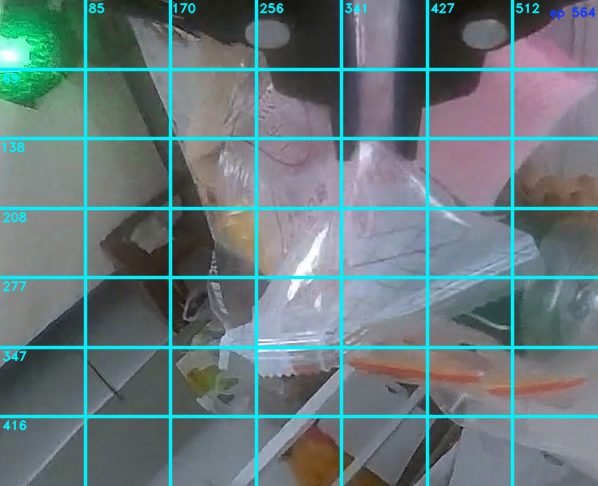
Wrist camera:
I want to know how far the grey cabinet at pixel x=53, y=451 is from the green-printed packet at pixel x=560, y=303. 223 cm
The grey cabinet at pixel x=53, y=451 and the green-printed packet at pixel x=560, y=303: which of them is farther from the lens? the grey cabinet
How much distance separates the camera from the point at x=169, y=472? 251 cm
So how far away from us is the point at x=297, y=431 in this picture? 111 cm
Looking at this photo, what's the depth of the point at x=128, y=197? 243 cm
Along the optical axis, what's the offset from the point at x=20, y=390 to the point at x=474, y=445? -72 cm
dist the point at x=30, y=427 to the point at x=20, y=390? 21 cm
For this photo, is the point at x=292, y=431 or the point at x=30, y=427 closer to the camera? the point at x=292, y=431
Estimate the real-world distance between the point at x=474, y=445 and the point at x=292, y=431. 69 cm
